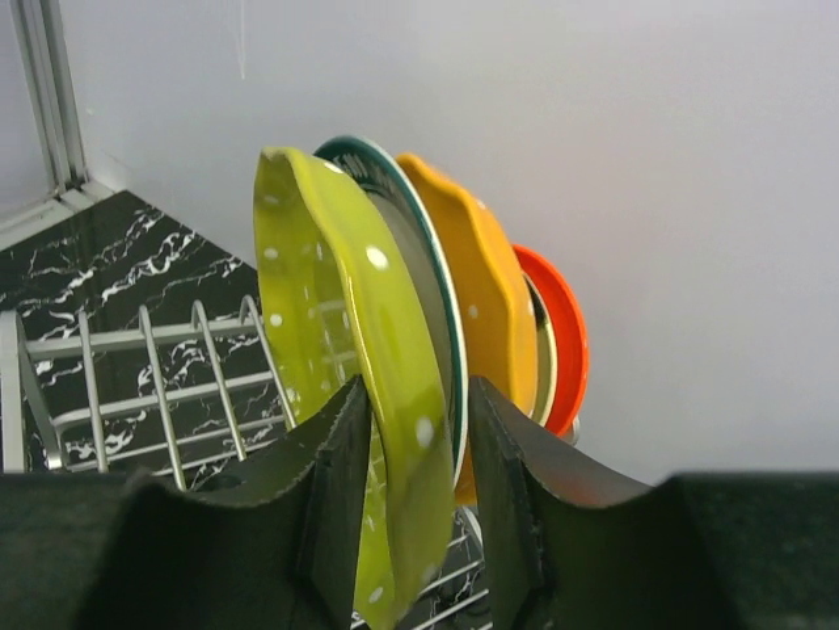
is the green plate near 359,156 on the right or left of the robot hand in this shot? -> Left.
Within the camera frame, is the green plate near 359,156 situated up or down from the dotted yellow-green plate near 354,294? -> Up.
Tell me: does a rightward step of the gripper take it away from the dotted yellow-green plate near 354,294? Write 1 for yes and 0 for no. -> 1
